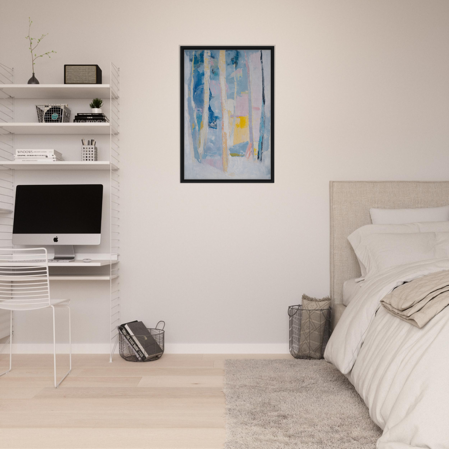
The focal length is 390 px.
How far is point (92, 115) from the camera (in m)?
2.891
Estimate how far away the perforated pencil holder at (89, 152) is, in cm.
295.7
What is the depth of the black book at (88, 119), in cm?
290.4
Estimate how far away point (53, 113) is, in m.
2.938
